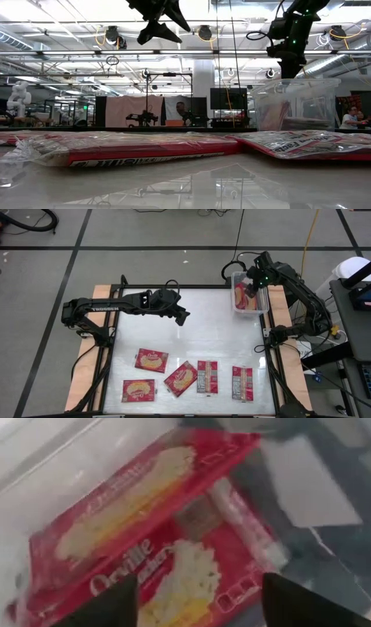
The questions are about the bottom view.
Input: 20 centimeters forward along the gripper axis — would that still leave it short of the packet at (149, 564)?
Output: no
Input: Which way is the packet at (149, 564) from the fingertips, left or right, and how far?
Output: left 2.4 centimeters
